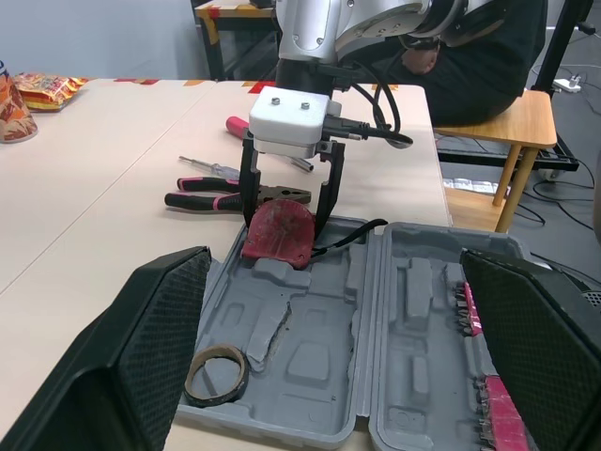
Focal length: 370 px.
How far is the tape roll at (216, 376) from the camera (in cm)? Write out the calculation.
True span ≈ 3.8 cm
Edges: (216, 345), (216, 405)
Apparent span = 405 - 345 = 60 px
Depth = focal length · true span / apparent span = 370 · 3.8 / 60 = 23.4 cm
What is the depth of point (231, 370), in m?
0.233
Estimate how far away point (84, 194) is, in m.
0.415
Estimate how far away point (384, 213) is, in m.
0.375
